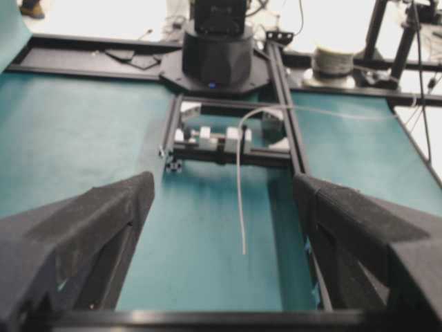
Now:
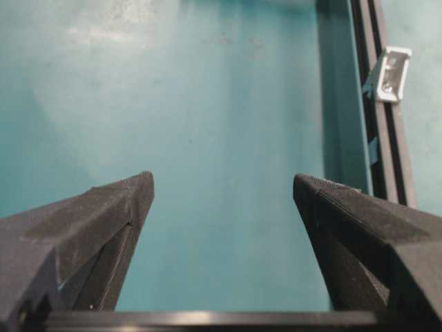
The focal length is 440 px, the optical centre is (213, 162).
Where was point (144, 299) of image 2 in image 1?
out of view
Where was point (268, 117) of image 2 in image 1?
[236, 275]
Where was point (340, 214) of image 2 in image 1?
on the gripper
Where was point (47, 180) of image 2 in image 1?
out of view
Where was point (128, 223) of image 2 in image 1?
on the gripper
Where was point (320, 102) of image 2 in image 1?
[275, 261]
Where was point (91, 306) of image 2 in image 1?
on the gripper
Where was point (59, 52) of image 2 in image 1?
hidden
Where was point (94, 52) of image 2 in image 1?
hidden
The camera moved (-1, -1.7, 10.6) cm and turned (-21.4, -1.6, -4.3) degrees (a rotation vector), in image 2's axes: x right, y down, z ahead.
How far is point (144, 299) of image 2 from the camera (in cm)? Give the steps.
In image 1: out of view, so can't triangulate
Depth ≈ 26.0 cm
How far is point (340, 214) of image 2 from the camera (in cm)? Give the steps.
In image 1: it moves with the camera, so can't triangulate
Depth ≈ 11.9 cm
